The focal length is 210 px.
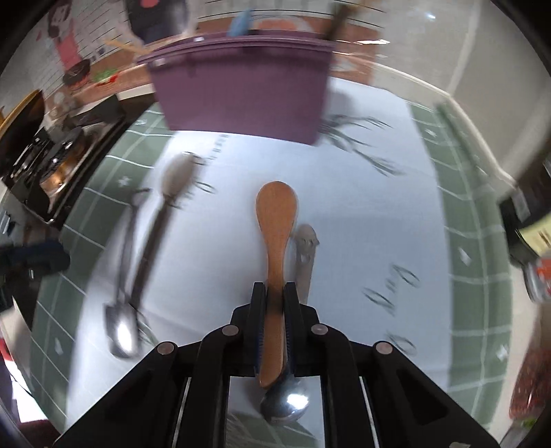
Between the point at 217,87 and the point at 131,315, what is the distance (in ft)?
0.665

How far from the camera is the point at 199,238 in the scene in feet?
0.488

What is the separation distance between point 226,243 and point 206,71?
15.3 centimetres

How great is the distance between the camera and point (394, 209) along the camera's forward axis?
15.9 centimetres

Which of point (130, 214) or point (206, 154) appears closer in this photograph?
point (130, 214)

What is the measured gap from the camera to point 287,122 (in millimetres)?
176

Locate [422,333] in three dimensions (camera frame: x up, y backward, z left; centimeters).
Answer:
(-7.1, -11.2, -10.5)

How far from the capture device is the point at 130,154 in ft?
0.632

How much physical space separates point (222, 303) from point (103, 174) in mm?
202

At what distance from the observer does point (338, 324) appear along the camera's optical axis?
0.120 meters

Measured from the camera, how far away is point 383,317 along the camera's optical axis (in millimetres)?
121

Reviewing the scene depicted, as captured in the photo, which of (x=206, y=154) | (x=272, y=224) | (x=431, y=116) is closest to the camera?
(x=272, y=224)

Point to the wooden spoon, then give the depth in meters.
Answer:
(276,214), 0.149 meters

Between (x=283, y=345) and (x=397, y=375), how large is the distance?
70 millimetres

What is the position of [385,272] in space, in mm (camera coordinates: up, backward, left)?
(-27, -136, -79)

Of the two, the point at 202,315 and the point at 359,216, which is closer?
the point at 202,315

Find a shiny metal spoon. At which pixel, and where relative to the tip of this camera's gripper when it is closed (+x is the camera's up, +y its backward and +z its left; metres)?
(303, 255), offset (0.022, -0.013, -0.018)

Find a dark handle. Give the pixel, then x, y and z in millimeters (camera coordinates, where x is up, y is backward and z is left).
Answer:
(153,243), at (-8, -147, 95)

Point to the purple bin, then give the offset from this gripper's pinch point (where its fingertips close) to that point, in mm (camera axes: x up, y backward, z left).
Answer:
(241,86), offset (165, -22, 30)

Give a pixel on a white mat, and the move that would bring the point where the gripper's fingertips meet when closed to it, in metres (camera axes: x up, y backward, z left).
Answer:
(362, 214), offset (0.052, -0.028, -0.068)

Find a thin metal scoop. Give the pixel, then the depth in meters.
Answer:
(126, 262), 0.139 meters

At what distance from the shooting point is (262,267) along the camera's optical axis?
0.456 feet

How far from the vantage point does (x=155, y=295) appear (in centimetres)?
12.8
